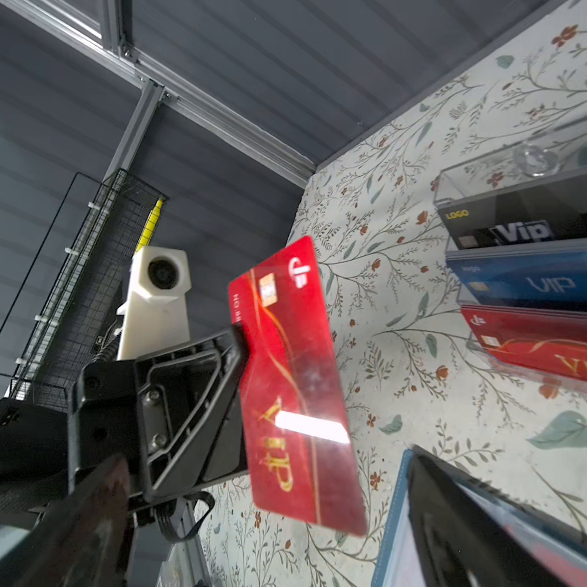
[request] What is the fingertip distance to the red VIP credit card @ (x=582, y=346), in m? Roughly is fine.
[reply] It's 0.18 m.
